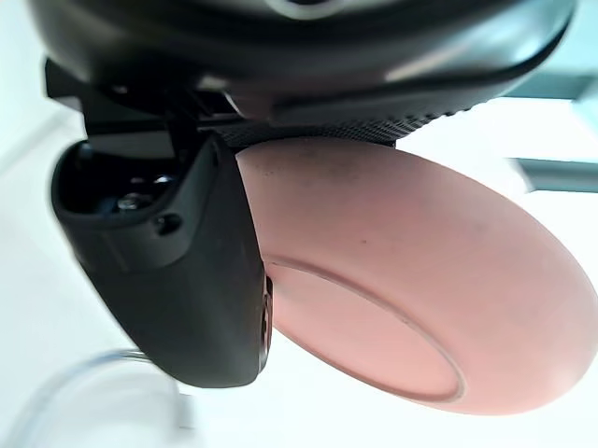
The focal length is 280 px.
### how far away is the spot at (232, 376) from the camera in this shot
Options: 2.5 centimeters | 13.3 centimeters | 4.3 centimeters | 7.6 centimeters
7.6 centimeters

### how far apart the spot at (232, 376) and the spot at (491, 380)
Options: 8.6 centimeters | 5.1 centimeters
8.6 centimeters

### Along the viewing direction, how far away is the spot at (197, 281)?
Options: 5.5 centimeters | 2.6 centimeters | 3.8 centimeters
5.5 centimeters

